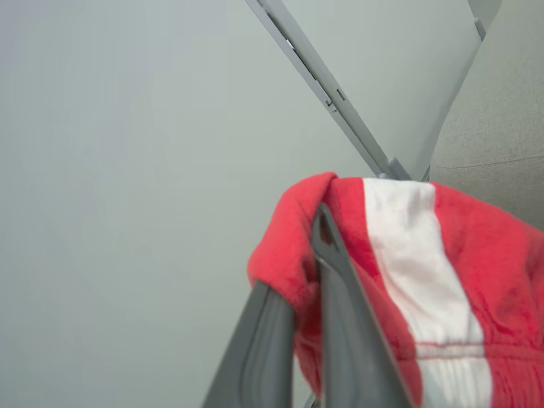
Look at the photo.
Prompt: How far does pixel <195, 232> lie from the point of view of this shot? No need to be exact. Spell it out.
Response: Twenty inches

Prompt: the depth at pixel <37, 258>? No need to be exact. Spell it out.
Response: Fifteen inches

Prompt: How far is pixel <37, 258> located from pixel <8, 96>? No need to be exact. Spell it out.
Response: Eight inches

